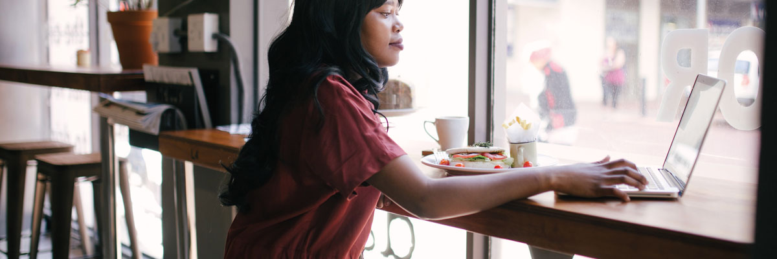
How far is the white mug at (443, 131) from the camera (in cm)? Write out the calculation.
Edges: (422, 128), (468, 128)
True size ≈ 11.8 cm
Apparent size = 468 - 422 = 46 px
Focal length ≈ 620 px
Depth = focal length * true size / apparent size = 620 * 11.8 / 46 = 159.0 cm
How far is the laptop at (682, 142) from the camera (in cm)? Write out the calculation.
Edges: (725, 81), (641, 198)
True size ≈ 26.0 cm
Apparent size = sqrt((725 - 641)^2 + (198 - 81)^2) = 144 px
Depth = focal length * true size / apparent size = 620 * 26.0 / 144 = 111.9 cm
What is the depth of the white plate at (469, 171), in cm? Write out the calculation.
Edges: (421, 162), (558, 163)
True size ≈ 28.7 cm
Apparent size = sqrt((558 - 421)^2 + (163 - 162)^2) = 137 px
Depth = focal length * true size / apparent size = 620 * 28.7 / 137 = 129.9 cm
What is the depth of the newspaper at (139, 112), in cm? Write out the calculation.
Edges: (92, 109), (186, 124)
True size ≈ 35.3 cm
Apparent size = sqrt((186 - 92)^2 + (124 - 109)^2) = 95 px
Depth = focal length * true size / apparent size = 620 * 35.3 / 95 = 230.4 cm
